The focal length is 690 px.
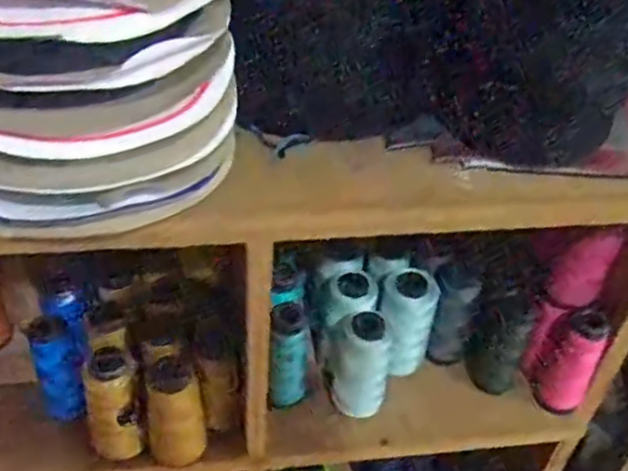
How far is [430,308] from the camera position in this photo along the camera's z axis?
2.147 feet

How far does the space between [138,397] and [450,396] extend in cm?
31.1

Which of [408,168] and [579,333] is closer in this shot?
[408,168]

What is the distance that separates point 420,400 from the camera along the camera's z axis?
0.693m

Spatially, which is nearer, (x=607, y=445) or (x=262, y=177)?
(x=262, y=177)

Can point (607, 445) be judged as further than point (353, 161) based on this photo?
Yes

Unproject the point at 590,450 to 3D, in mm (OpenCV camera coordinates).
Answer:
(308, 239, 774)

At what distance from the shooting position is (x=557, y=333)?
647 mm

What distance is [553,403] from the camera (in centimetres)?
67.7

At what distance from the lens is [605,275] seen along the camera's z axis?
0.592 m

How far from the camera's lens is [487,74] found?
0.502 meters

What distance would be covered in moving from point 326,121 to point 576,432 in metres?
0.428

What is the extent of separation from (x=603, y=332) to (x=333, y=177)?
30.5 centimetres

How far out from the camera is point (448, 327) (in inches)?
26.98

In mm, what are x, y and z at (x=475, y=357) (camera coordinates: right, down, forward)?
(161, 122, 689)

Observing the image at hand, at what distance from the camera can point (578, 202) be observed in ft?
1.600

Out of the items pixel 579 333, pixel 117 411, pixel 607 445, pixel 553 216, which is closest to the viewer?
pixel 553 216

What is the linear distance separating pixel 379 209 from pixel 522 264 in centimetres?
19.8

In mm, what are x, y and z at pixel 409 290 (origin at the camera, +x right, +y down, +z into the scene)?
(90, 52, 649)

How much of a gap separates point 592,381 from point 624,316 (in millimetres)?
78

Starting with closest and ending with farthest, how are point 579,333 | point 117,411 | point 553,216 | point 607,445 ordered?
point 553,216
point 117,411
point 579,333
point 607,445

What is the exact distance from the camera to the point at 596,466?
78.6cm

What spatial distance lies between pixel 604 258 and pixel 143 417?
0.413 m
